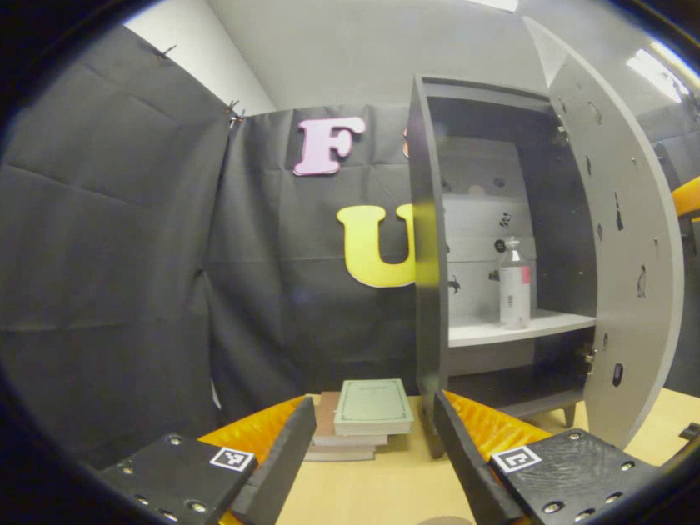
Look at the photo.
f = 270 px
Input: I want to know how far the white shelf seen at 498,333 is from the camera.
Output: 0.428 m
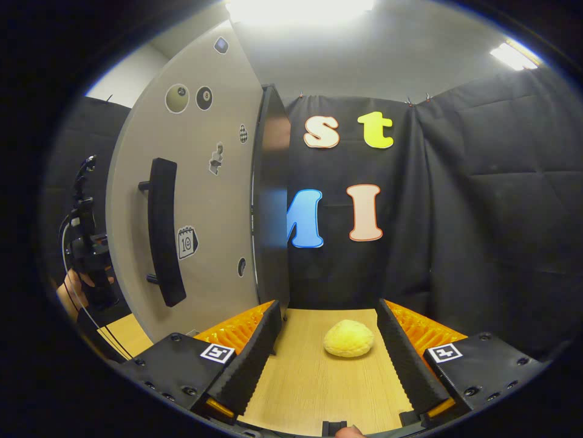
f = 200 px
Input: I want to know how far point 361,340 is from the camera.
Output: 0.429 m
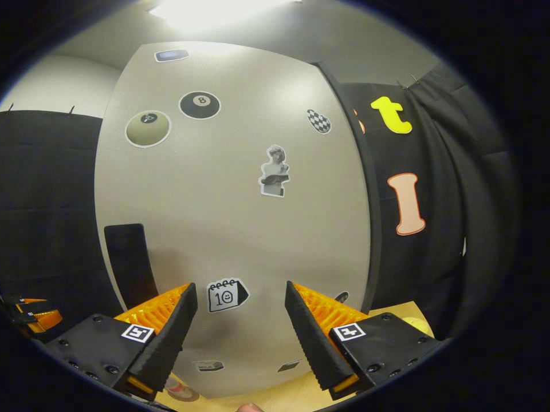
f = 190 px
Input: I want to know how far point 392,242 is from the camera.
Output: 0.640 m
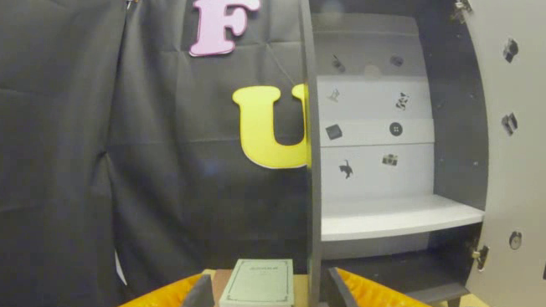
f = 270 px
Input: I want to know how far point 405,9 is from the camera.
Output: 0.634 m
